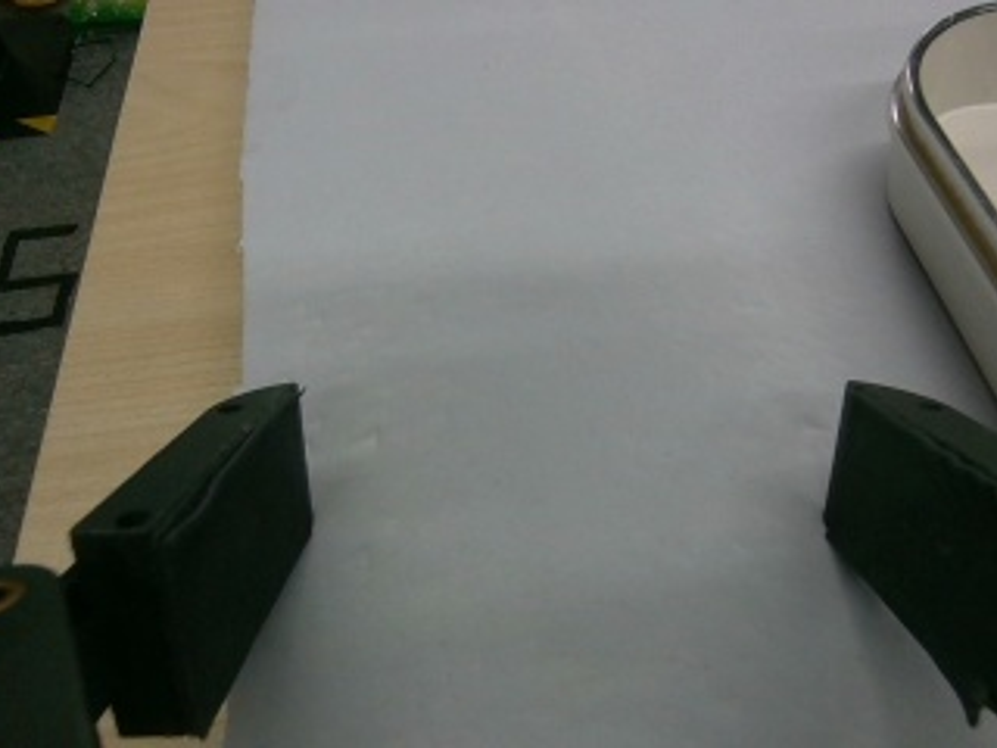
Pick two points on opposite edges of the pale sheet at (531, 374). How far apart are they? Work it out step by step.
Actual size ≈ 12.7 cm
Edges: (247, 374), (976, 374)
Size in the image = 976 - 247 = 729 px
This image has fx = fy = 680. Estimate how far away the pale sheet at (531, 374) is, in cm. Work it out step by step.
Depth = focal length · actual size / size in the image = 680 · 12.7 / 729 = 11.8 cm
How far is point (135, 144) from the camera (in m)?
0.175
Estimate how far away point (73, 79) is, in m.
1.112
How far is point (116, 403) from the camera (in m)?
0.134
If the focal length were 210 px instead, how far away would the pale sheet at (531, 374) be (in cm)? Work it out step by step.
Depth = focal length · actual size / size in the image = 210 · 12.7 / 729 = 3.7 cm
